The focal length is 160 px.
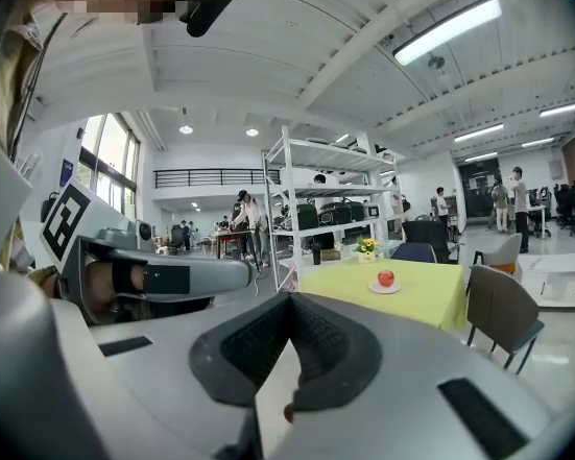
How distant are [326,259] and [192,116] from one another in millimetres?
6118

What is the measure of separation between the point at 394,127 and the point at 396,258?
112.24 inches

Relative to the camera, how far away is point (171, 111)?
3584mm

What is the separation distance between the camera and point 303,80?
1.558 meters

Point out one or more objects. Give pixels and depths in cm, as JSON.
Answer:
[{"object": "yellow-clothed table", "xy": [410, 286], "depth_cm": 63.0}]

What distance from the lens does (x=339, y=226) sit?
154.2 cm

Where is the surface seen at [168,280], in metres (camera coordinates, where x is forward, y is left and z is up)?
(0.092, 0.081, -0.036)

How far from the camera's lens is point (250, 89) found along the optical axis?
160.3 cm

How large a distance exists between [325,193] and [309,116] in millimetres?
1233

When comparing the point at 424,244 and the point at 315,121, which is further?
the point at 315,121

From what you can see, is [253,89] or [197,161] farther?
[197,161]

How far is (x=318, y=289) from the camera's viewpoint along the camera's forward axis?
84.8 centimetres

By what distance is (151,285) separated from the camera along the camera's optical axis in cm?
8.6

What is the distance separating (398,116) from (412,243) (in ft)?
9.074

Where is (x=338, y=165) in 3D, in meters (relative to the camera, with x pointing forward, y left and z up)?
(2.134, -0.754, 0.944)

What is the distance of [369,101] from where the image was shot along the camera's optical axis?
75.85 inches

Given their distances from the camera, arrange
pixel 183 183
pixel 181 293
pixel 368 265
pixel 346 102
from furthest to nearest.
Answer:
1. pixel 183 183
2. pixel 346 102
3. pixel 368 265
4. pixel 181 293

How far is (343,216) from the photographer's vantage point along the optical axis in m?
1.665
